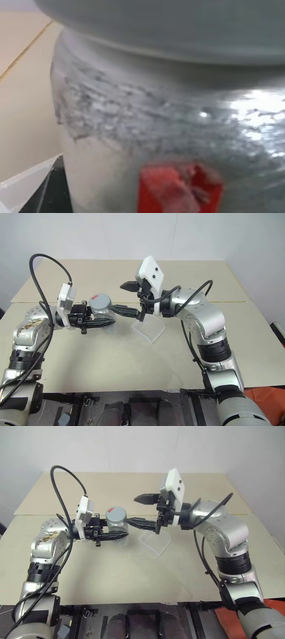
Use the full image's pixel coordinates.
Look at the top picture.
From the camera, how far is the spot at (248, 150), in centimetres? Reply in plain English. Looking through the camera, the spot at (248, 150) is about 5.2 centimetres away.
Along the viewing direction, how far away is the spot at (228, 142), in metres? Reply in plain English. In this image, the depth of the spot at (228, 142) is roughly 0.052 metres.
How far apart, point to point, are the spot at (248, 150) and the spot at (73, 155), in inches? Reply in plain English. From the spot at (248, 150) to the spot at (73, 155) it is 1.0 inches.
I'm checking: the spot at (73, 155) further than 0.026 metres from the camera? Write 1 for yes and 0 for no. 1
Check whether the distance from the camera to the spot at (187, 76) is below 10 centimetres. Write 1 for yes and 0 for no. 1
